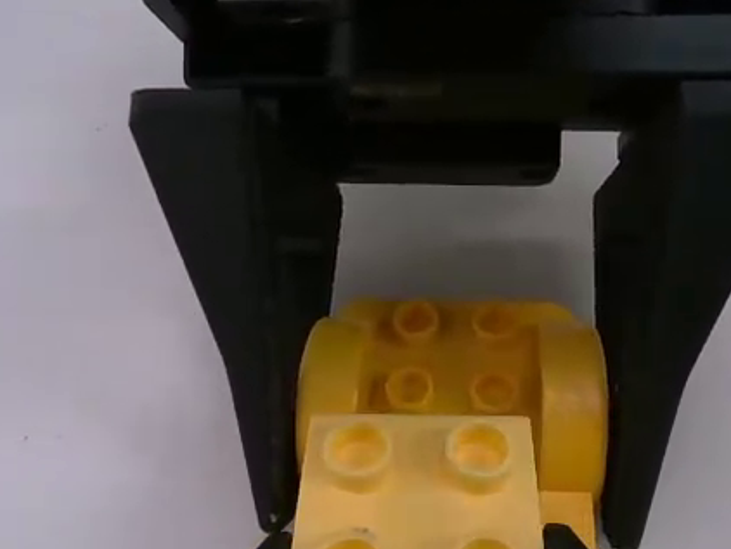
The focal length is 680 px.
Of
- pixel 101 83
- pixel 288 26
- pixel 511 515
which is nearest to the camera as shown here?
pixel 511 515

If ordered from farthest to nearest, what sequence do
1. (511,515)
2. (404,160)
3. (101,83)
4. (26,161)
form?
(101,83) → (26,161) → (404,160) → (511,515)

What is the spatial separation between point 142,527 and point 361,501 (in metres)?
0.074

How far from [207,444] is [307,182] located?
65 mm

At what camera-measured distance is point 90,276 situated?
0.189m

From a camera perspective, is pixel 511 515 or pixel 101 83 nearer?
pixel 511 515

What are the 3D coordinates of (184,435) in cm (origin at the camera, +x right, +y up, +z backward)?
(-4.1, -3.7, -15.4)

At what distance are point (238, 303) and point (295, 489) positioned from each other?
0.038 m

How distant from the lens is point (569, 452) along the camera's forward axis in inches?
4.43

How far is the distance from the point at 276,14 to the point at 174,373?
0.304 feet

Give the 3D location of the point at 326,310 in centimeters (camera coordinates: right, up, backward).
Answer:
(-0.8, -0.8, -14.6)

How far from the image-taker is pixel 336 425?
0.315 feet

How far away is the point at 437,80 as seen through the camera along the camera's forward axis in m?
0.101

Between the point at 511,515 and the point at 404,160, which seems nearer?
the point at 511,515

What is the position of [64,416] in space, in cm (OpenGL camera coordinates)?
(-7.0, -3.3, -16.1)

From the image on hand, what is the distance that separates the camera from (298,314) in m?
0.126

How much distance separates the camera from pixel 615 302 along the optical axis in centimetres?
11.6

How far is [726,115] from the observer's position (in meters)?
0.090

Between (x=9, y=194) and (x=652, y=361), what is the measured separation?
0.632ft

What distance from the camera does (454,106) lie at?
111 mm

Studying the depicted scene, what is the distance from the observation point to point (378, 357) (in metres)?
0.126

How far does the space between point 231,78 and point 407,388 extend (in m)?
0.060

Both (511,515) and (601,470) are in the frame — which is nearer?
(511,515)
